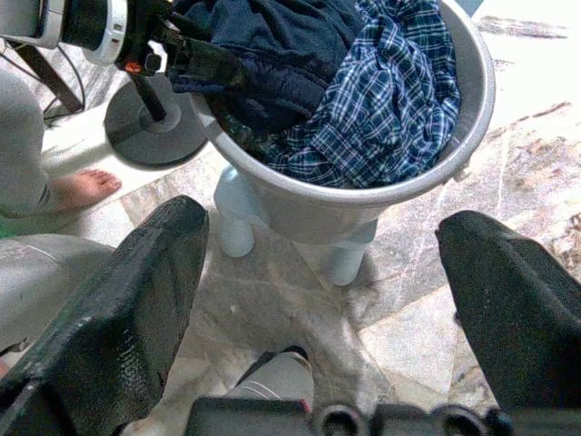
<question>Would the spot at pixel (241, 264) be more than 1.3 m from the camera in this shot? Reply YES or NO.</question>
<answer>NO.</answer>
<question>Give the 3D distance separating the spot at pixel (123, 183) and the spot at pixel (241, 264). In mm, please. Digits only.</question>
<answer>389</answer>
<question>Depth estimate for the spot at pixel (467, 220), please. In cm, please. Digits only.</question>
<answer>9.2</answer>
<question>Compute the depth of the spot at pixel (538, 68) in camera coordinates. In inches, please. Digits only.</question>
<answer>43.8</answer>
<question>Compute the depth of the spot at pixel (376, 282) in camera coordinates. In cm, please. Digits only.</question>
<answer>89.2</answer>
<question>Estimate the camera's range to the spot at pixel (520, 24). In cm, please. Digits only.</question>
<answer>115.8</answer>
